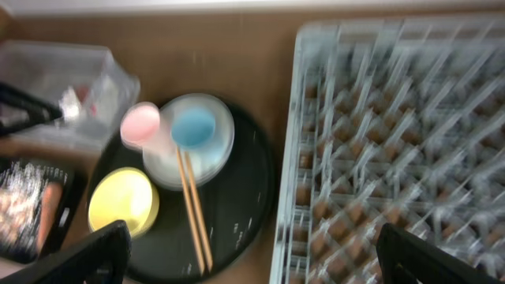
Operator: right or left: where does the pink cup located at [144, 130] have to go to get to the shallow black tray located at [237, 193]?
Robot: right
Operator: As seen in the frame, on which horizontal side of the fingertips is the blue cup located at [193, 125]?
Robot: left
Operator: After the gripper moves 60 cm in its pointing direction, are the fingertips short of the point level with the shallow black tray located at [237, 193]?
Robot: no
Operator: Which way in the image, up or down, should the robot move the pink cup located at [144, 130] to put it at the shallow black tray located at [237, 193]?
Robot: down
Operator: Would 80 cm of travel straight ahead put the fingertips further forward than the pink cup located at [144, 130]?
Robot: yes
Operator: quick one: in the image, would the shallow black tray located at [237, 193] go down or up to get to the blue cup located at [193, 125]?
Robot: up
